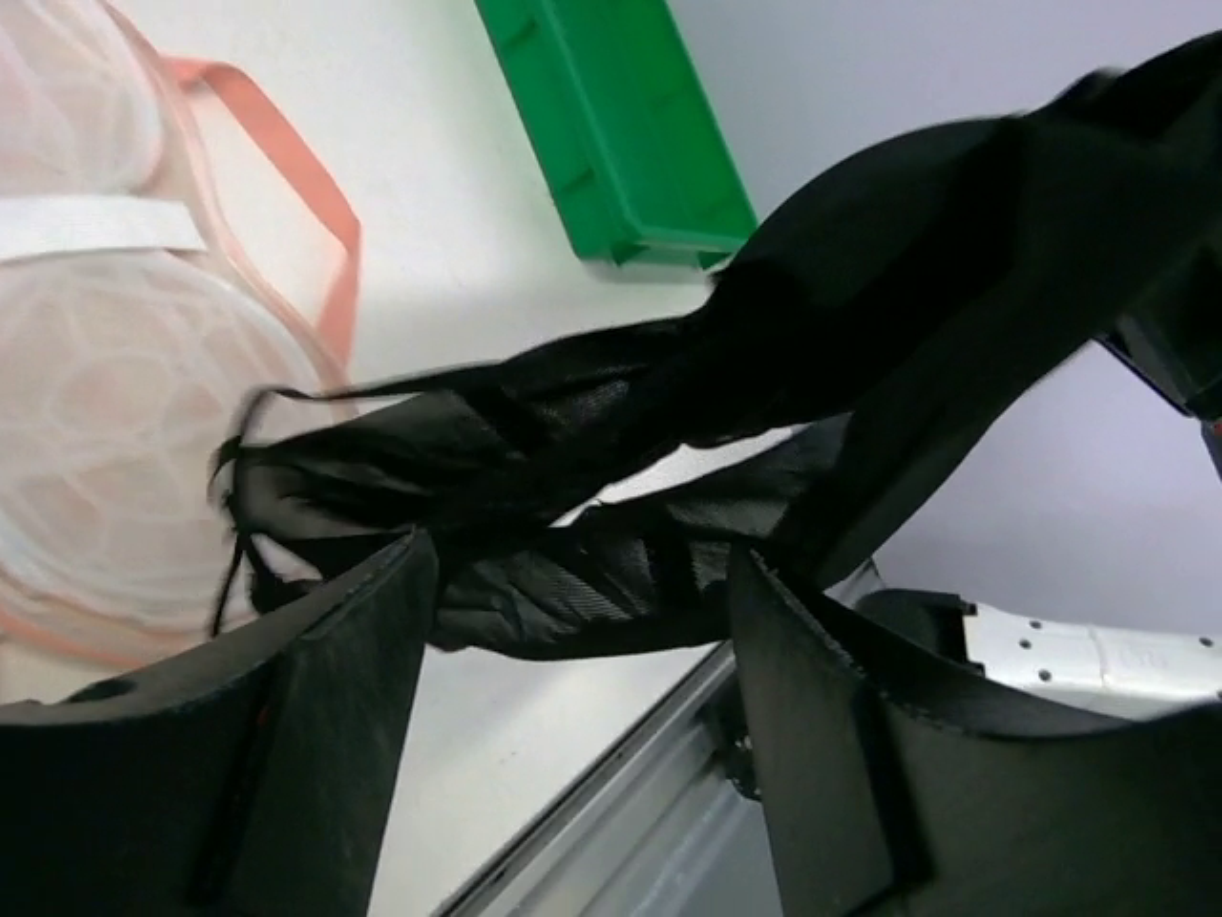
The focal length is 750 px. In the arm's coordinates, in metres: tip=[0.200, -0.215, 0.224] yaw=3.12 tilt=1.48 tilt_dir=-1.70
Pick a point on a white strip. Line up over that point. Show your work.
White strip: pixel (52, 224)
Going straight down, the gripper lands at: (578, 552)
Error right in the image: about -0.097 m
Error up in the image: about 0.163 m
Image right, in the arm's axes = (cos(yaw), sin(yaw)) = (cos(3.12), sin(3.12)) = (-1.000, 0.022)
Image up, in the arm's axes = (-sin(yaw), cos(yaw)) = (-0.022, -1.000)
Move = error right * image right + error up * image up = -0.097 * (-1.000, 0.022) + 0.163 * (-0.022, -1.000) = (0.093, -0.165) m
Target = tip + move = (0.200, -0.215) + (0.093, -0.165) = (0.293, -0.380) m
Length of the move = sqrt(0.093^2 + (-0.165)^2) = 0.189 m
Lined up to begin with (within 0.02 m)? 0.189 >= 0.02, so no
